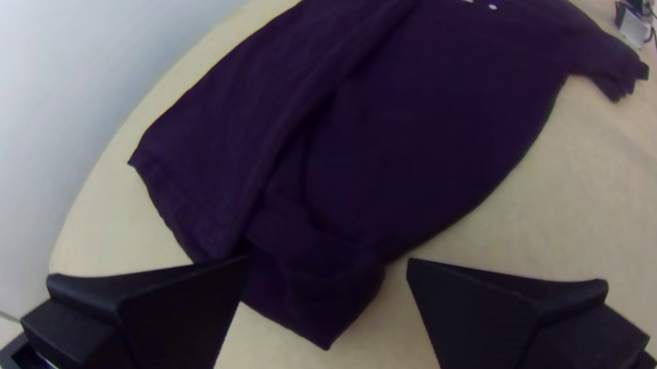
Compute the depth of the spot at (324,252) in camera coordinates. (Unit: centimetres) Around 15.0 centimeters.
Tell me how far into the scene the spot at (286,271) sits, measured from the camera. (Unit: centimetres) Somewhere near 14.9 centimeters.
From where this photo was taken, how far away is the spot at (417,311), in centimetres? The depth is 14.1 centimeters.
